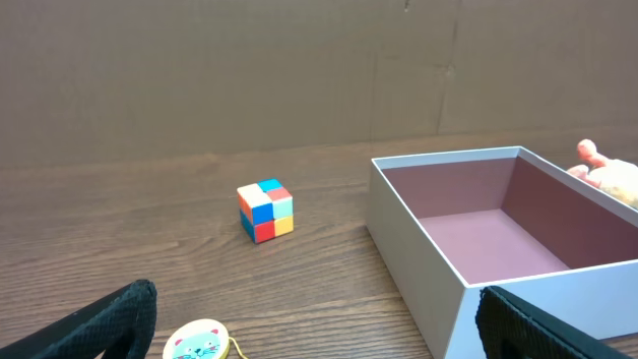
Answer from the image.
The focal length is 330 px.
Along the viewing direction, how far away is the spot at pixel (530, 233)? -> 15.5 inches
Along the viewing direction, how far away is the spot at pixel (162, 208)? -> 17.4 inches
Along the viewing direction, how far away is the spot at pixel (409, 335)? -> 10.9 inches
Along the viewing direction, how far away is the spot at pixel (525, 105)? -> 26.7 inches
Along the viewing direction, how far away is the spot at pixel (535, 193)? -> 14.8 inches
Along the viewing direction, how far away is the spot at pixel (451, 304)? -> 8.8 inches
